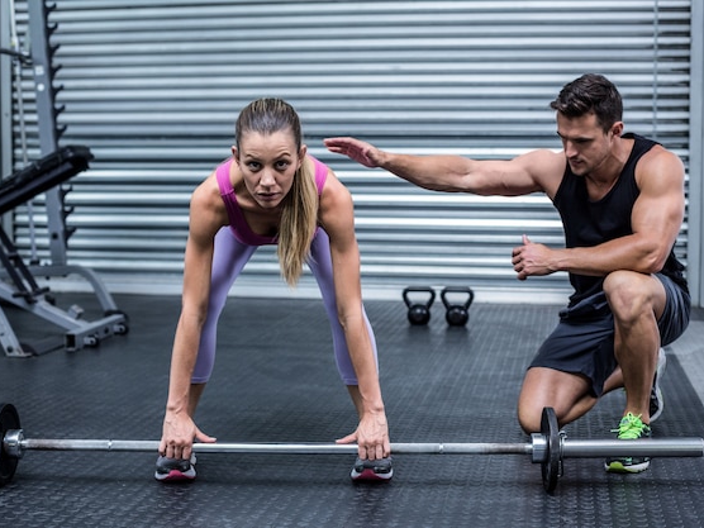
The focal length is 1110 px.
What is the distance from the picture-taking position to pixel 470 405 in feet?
11.4

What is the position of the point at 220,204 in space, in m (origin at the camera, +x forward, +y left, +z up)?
(2.56, 0.30, 0.14)

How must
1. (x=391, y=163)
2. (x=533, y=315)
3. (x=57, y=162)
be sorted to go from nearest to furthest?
(x=391, y=163)
(x=57, y=162)
(x=533, y=315)

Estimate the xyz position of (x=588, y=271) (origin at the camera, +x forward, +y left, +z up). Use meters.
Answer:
(2.76, -0.59, -0.02)

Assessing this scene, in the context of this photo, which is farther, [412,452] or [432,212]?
[432,212]

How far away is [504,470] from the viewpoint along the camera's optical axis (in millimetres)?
2728

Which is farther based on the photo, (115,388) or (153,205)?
(153,205)

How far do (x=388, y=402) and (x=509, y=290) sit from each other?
2.66 metres

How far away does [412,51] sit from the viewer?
613cm

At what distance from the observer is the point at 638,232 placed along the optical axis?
275cm

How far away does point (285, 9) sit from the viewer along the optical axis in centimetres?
624

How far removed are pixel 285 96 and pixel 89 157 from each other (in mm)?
1938

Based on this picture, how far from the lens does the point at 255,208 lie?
2586 millimetres

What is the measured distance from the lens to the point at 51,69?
203 inches

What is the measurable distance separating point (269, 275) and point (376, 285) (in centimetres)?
63

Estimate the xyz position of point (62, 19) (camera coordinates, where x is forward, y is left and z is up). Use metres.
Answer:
(6.49, 1.69, 1.43)

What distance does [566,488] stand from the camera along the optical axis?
2559 mm

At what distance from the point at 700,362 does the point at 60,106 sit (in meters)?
3.87

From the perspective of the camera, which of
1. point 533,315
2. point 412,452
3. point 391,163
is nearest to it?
point 412,452

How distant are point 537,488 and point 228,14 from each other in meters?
4.35

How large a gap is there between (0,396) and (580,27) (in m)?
3.73

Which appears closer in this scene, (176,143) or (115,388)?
(115,388)

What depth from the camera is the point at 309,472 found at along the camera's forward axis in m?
2.71
